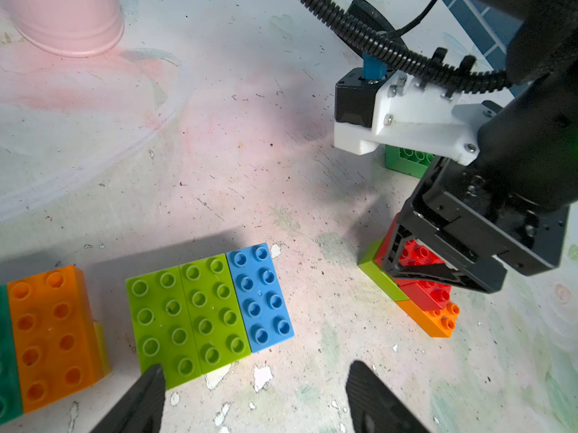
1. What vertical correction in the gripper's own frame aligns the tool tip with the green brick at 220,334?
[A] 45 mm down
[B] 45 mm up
A
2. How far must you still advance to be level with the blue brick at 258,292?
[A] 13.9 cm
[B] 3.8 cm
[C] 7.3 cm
C
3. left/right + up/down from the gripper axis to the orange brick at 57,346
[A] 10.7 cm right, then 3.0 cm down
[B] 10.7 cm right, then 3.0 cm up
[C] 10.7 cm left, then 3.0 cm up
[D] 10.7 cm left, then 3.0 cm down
D
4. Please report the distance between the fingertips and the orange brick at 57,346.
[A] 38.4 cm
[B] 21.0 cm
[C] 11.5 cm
C
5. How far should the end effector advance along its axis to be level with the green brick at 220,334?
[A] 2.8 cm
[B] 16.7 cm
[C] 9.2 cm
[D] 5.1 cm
D
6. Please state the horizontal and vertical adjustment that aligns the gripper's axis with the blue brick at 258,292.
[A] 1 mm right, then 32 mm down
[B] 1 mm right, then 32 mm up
A
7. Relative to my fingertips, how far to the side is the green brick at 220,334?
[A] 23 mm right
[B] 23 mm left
B
